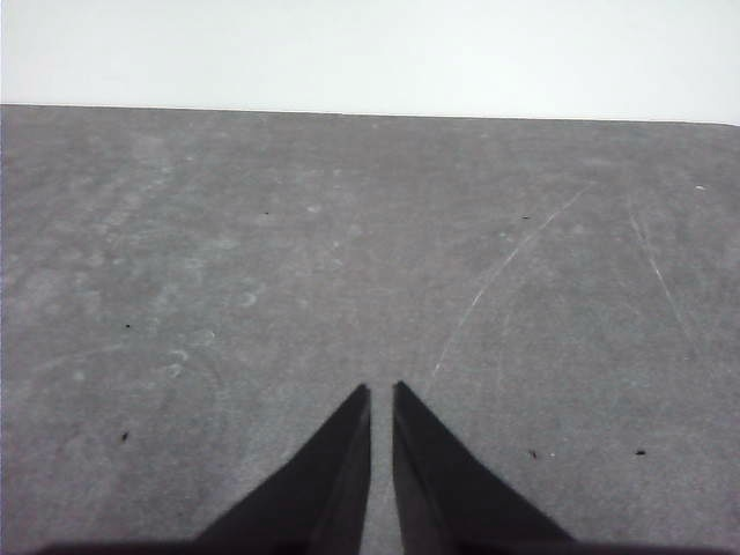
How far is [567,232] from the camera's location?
43.6cm

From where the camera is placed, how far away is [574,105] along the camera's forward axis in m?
0.677

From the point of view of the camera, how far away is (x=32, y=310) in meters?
0.327

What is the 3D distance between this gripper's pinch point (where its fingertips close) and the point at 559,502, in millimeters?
150

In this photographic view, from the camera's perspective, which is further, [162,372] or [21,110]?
[21,110]

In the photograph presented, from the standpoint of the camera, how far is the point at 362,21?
61.8 centimetres

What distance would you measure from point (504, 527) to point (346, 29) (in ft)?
2.117

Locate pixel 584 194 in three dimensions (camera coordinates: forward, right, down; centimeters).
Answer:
(50.0, 19.6, -7.8)

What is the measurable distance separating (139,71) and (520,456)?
2.084ft

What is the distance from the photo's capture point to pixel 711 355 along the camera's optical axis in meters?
0.315

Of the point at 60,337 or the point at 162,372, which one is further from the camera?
the point at 60,337

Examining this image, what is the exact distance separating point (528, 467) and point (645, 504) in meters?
0.051

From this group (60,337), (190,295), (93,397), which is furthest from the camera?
(190,295)

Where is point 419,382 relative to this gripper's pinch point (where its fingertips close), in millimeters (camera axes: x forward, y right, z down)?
(165, 21, 29)

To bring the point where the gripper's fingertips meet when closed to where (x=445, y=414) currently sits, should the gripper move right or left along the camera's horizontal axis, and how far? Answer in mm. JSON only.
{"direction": "right", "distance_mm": 33}

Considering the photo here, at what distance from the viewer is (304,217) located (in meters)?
0.444

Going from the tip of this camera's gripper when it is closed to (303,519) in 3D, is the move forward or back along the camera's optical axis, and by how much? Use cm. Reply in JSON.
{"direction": "back", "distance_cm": 5.2}

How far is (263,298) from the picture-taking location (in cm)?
34.6

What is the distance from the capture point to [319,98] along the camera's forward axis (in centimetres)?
66.7

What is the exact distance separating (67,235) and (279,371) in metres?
0.232

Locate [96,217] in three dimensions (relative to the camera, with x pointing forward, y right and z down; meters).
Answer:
(0.428, -0.231, -0.047)

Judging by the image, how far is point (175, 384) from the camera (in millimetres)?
280

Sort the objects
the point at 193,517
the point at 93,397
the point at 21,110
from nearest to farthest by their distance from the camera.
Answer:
the point at 193,517
the point at 93,397
the point at 21,110

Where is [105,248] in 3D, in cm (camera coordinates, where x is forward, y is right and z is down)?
(39.1, -20.4, -2.1)

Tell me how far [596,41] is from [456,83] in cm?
17.2

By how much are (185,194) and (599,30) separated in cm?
51.4

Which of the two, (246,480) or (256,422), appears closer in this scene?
(246,480)
